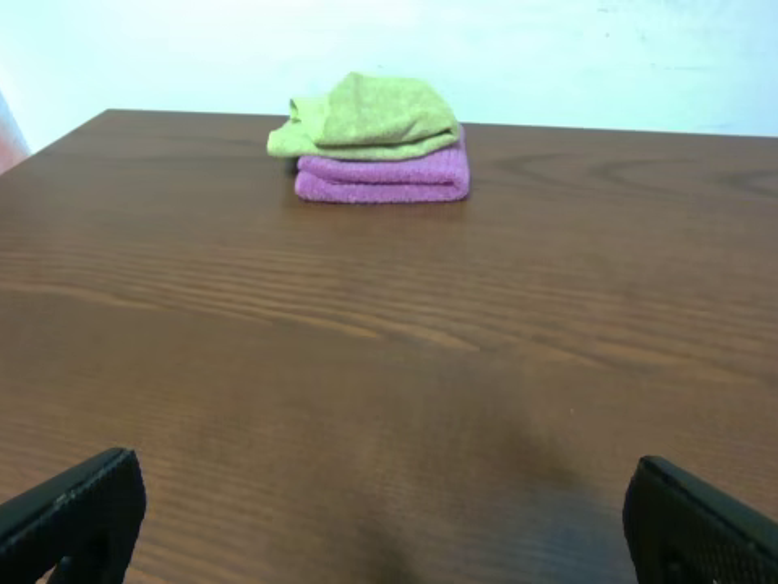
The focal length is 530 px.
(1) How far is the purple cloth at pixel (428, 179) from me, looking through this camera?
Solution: 45.7 centimeters
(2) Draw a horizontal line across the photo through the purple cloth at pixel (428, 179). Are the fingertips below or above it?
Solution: Below
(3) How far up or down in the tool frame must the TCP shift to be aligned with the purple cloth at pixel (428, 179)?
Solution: 4.1 centimeters down
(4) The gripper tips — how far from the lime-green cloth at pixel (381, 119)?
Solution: 42.0 centimeters
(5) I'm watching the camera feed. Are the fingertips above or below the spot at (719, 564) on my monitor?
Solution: Above
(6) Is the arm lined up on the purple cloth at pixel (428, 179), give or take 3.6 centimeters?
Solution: No
